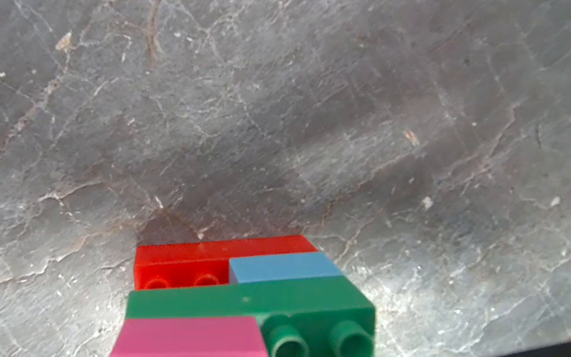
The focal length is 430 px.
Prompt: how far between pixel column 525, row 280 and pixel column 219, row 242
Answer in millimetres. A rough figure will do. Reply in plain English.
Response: Pixel column 219, row 242 lies at a distance from pixel column 525, row 280 of about 127 mm.

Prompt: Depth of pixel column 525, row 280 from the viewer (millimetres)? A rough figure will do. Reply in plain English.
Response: Measured from the camera, pixel column 525, row 280 is 198 mm away.

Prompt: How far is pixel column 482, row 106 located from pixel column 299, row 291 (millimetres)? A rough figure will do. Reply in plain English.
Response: Between pixel column 482, row 106 and pixel column 299, row 291, the distance is 105 mm.

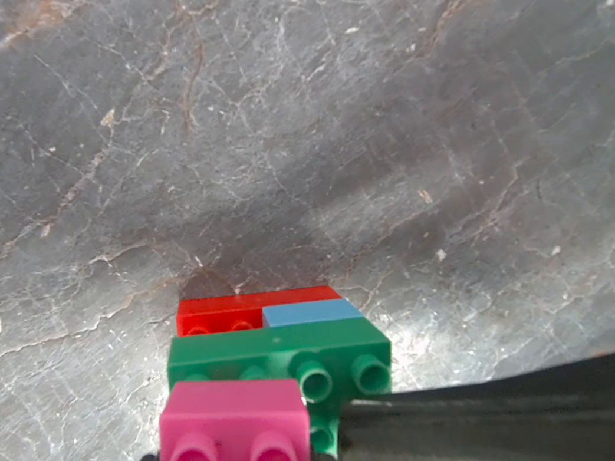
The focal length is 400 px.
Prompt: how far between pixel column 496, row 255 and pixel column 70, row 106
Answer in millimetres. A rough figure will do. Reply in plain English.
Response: Pixel column 70, row 106 lies at a distance from pixel column 496, row 255 of about 182 mm.

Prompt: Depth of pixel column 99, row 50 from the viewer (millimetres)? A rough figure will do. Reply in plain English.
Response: Measured from the camera, pixel column 99, row 50 is 136 mm away.

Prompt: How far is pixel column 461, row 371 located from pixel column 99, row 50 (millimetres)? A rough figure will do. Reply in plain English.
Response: Between pixel column 461, row 371 and pixel column 99, row 50, the distance is 195 mm.

